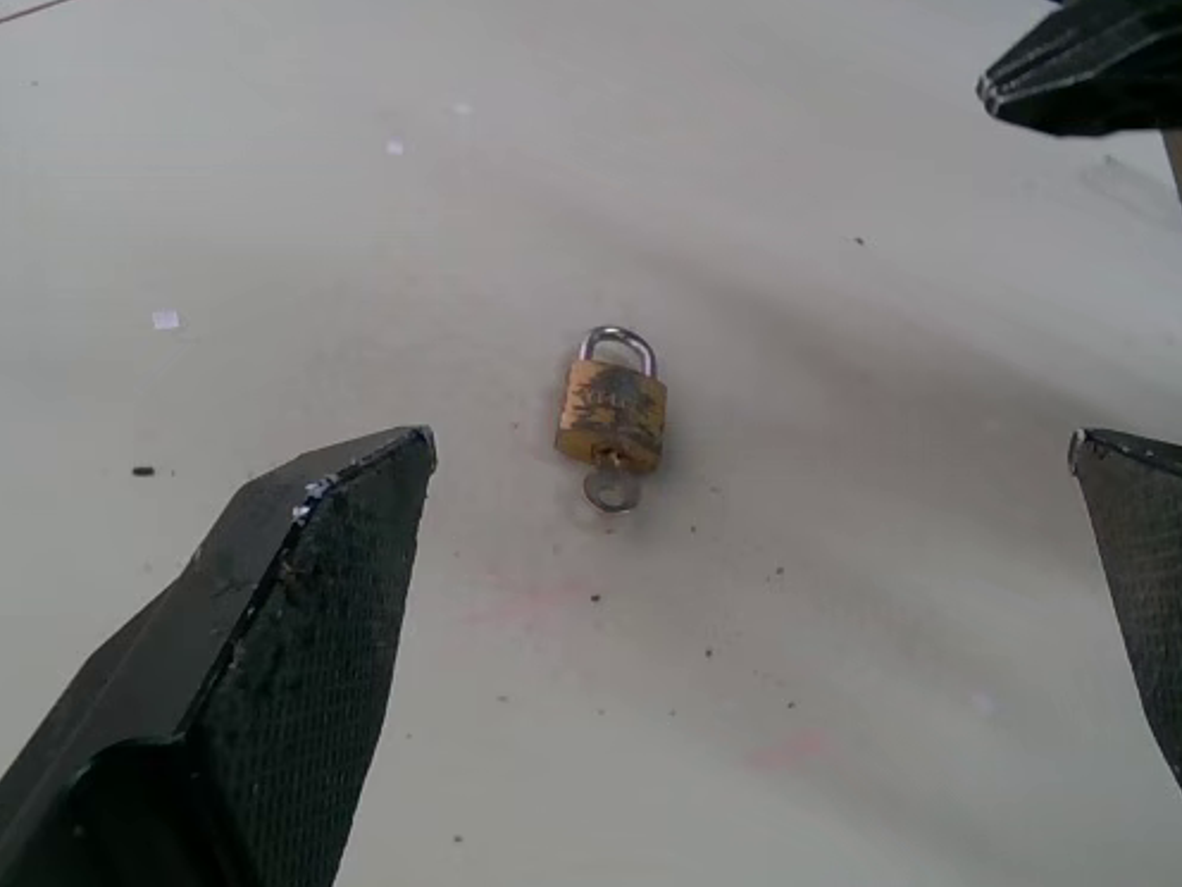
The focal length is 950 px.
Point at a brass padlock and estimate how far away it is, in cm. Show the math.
Position in the image: (611, 425)
Endpoints: (563, 410), (664, 429)
Size in pixels = sqrt((664 - 563)^2 + (429 - 410)^2) = 103 px
Physical size: about 2.3 cm
Distance = focal length * physical size / size in pixels = 950 * 2.3 / 103 = 21.2 cm
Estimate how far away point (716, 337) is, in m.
0.252
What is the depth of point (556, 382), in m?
0.220
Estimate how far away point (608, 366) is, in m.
0.219
